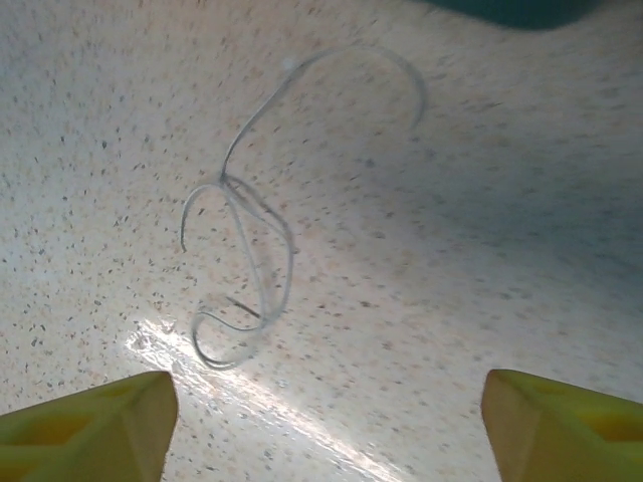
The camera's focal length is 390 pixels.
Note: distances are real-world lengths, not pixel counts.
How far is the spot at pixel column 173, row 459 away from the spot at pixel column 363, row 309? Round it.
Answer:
Somewhere around 14 centimeters.
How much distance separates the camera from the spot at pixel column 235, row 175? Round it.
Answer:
The spot at pixel column 235, row 175 sits about 22 centimeters away.
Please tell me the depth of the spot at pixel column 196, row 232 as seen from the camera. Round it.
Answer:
The spot at pixel column 196, row 232 sits about 22 centimeters away.
